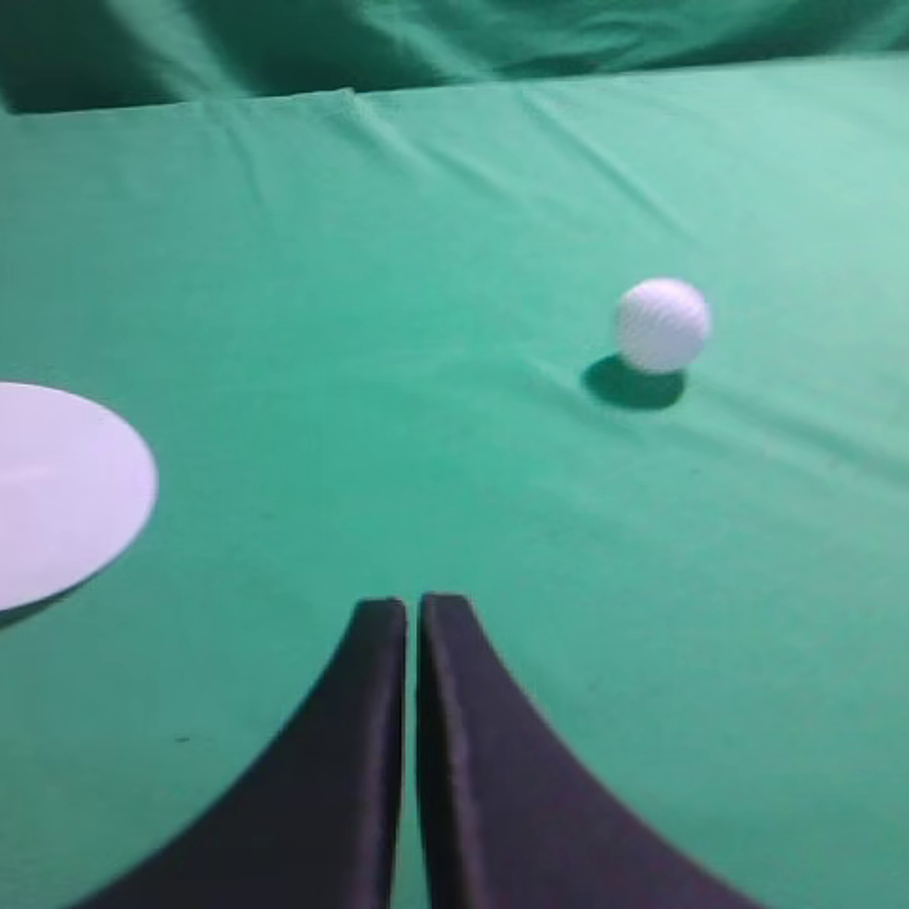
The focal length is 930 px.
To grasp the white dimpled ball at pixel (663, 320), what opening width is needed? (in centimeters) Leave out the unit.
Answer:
3.7
